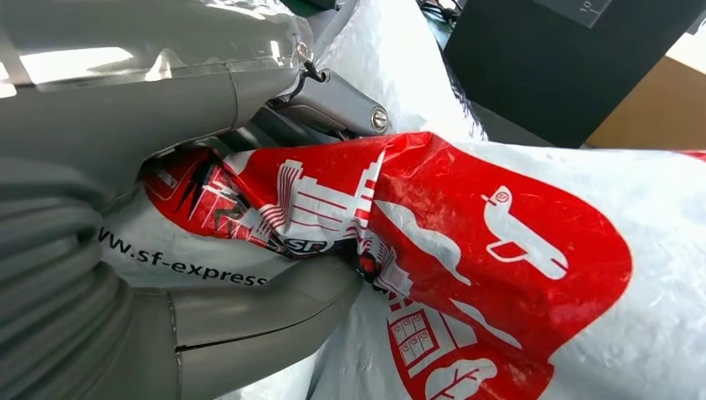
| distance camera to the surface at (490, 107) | 31.6 centimetres. |
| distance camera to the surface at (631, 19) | 23.8 centimetres. |
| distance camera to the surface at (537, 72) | 28.2 centimetres. |
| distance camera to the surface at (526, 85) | 29.1 centimetres. |
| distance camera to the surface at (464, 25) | 29.0 centimetres. |
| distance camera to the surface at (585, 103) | 27.7 centimetres. |
